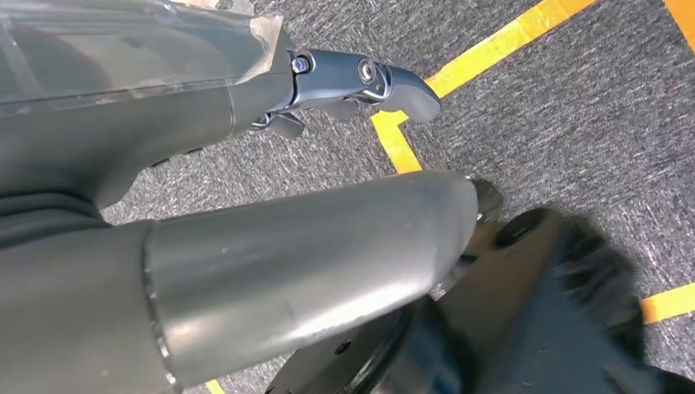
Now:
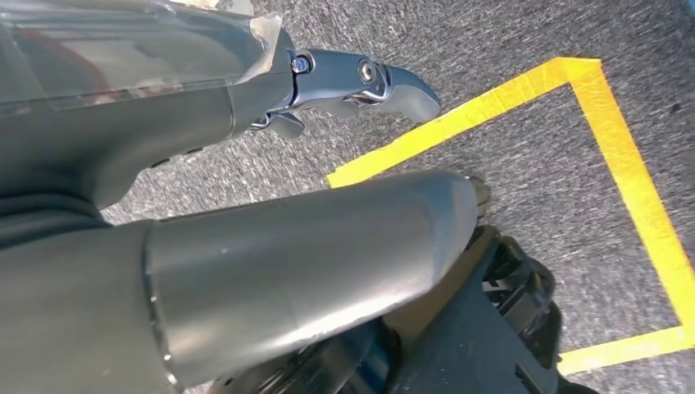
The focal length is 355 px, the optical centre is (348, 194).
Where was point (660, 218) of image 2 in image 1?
out of view
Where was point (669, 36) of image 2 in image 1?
out of view
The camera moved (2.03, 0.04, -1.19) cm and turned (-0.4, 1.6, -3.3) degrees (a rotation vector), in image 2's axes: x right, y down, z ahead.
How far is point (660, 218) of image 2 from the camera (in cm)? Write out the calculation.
In image 1: out of view, so can't triangulate
Depth ≈ 39.1 cm
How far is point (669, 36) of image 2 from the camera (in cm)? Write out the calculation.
In image 1: out of view, so can't triangulate
Depth ≈ 35.7 cm
